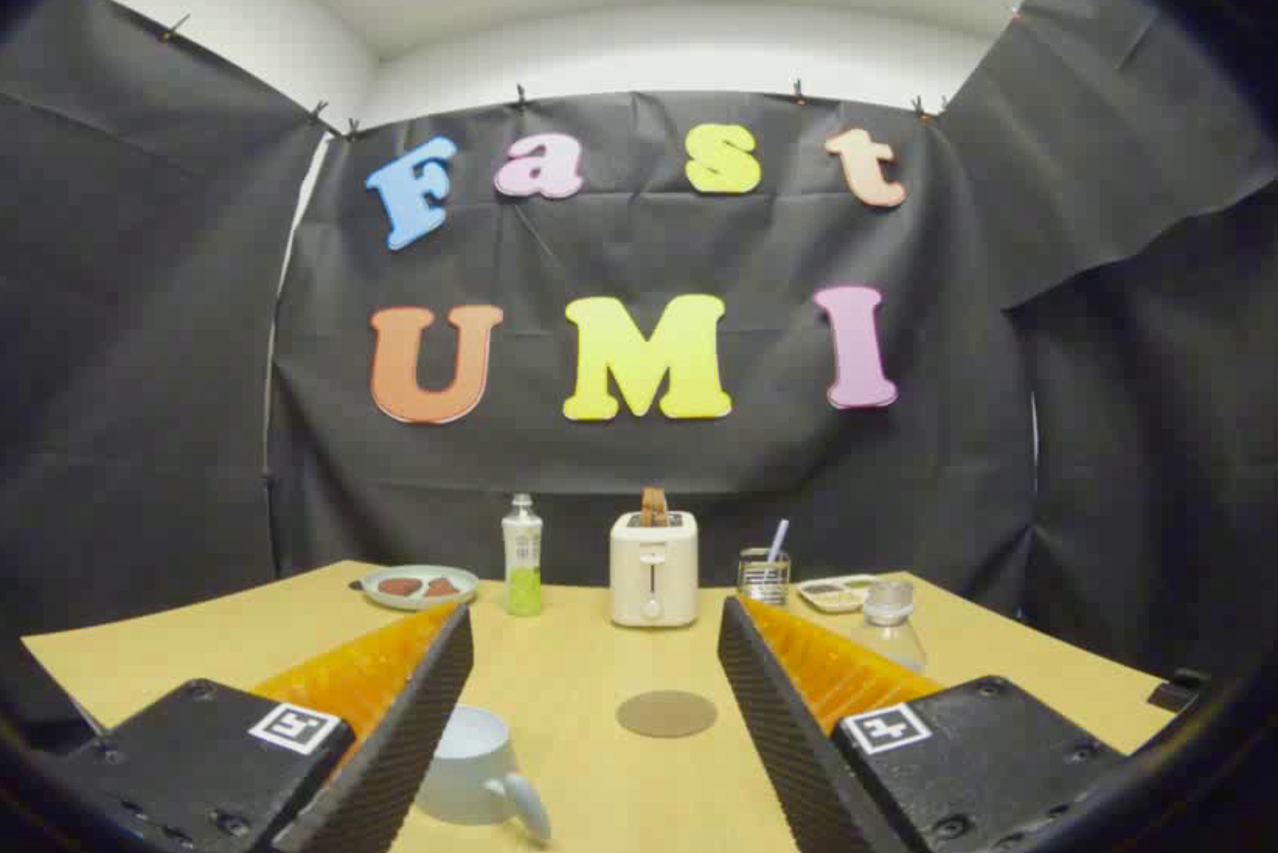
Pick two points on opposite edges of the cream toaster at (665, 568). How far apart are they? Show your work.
Physical span: about 12.6 cm
Edges: (609, 568), (698, 568)
Apparent span = 698 - 609 = 89 px
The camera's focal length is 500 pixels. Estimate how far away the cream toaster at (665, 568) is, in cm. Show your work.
Distance = focal length * physical span / apparent span = 500 * 12.6 / 89 = 70.8 cm
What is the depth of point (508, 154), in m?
1.156
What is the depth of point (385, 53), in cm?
158.6
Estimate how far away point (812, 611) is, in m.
0.662
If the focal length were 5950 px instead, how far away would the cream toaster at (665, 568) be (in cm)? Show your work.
Distance = focal length * physical span / apparent span = 5950 * 12.6 / 89 = 842.4 cm
